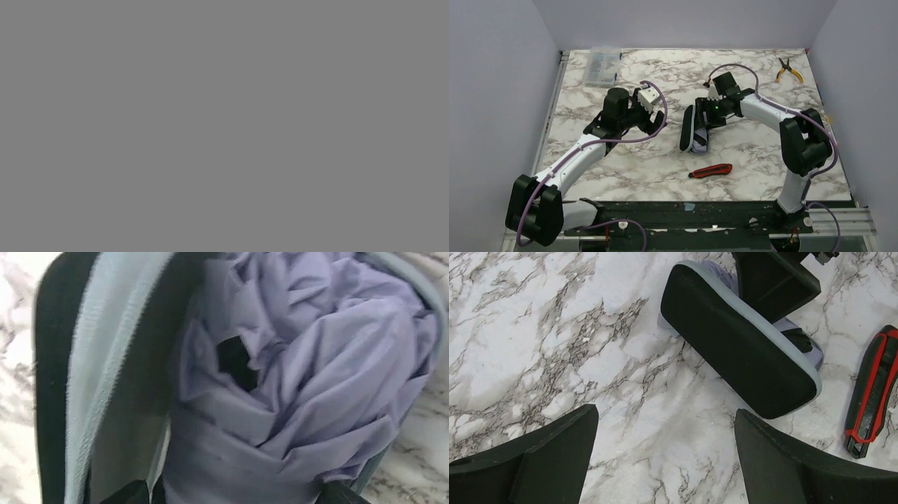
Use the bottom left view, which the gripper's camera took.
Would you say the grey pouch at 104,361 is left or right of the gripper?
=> Should be left.
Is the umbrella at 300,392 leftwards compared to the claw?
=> no
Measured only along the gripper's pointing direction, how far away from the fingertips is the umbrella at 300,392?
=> The umbrella at 300,392 is 0.5 centimeters ahead.
